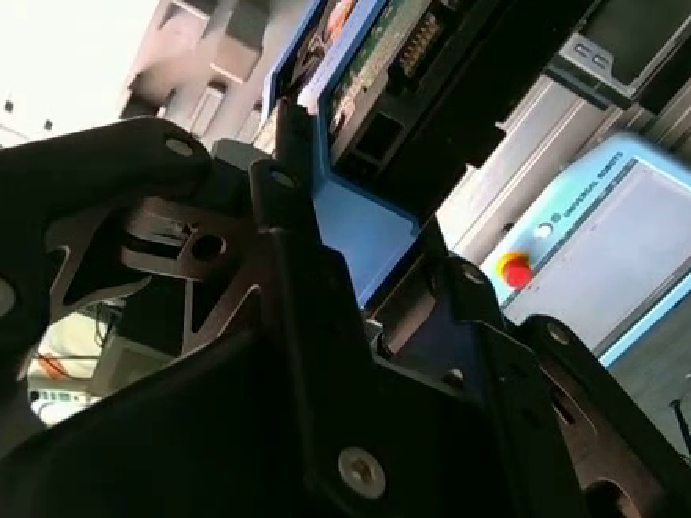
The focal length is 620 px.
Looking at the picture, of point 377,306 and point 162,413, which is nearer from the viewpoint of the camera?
point 162,413

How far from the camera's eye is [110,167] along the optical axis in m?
0.093

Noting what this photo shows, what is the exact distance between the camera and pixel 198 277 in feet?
0.357

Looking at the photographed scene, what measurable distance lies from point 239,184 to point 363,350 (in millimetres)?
45

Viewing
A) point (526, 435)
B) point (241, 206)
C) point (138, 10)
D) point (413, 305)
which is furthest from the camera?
point (138, 10)

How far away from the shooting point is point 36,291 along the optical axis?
7.0 cm

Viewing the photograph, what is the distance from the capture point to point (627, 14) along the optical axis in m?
0.487

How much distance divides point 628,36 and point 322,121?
40.5cm

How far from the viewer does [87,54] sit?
21.57 inches

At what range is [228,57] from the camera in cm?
41.6

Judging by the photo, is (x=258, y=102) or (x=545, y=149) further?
(x=545, y=149)

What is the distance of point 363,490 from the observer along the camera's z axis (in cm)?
6.6

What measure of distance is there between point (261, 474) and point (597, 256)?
26.16 inches

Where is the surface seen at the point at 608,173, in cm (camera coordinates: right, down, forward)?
(25.1, -8.3, 60.9)

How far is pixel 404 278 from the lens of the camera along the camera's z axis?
0.452 feet

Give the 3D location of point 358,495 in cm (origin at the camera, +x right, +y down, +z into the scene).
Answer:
(0.1, 2.4, 6.5)

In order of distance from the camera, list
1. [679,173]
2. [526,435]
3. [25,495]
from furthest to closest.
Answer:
[679,173] > [526,435] > [25,495]

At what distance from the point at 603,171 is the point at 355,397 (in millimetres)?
592

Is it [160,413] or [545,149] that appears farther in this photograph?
[545,149]

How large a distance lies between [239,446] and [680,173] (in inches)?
25.58

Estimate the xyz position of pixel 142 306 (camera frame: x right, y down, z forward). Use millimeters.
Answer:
(-470, 111, 1419)

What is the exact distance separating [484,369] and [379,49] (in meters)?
0.076

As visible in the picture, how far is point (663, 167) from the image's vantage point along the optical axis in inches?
23.99
